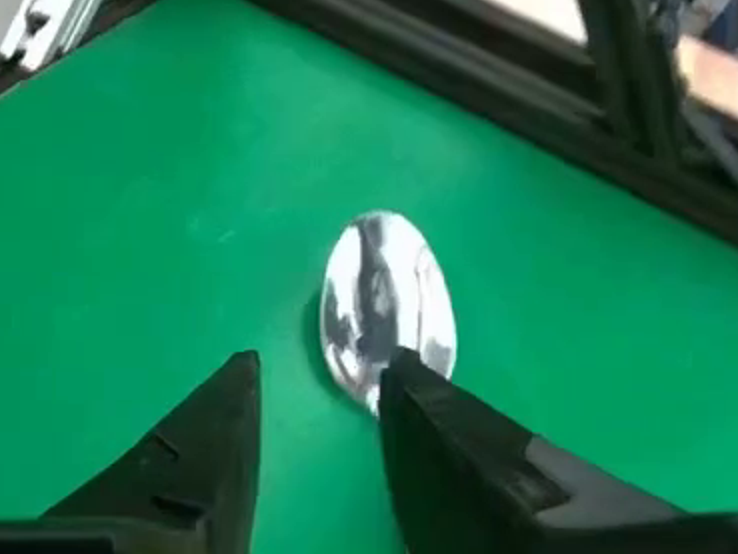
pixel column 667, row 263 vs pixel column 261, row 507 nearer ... pixel column 261, row 507
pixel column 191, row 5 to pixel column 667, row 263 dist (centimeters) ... 22.8
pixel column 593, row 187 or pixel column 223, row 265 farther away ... pixel column 593, row 187
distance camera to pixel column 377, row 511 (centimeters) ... 16.4
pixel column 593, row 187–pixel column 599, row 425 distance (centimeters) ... 11.6
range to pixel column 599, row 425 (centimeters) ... 20.5
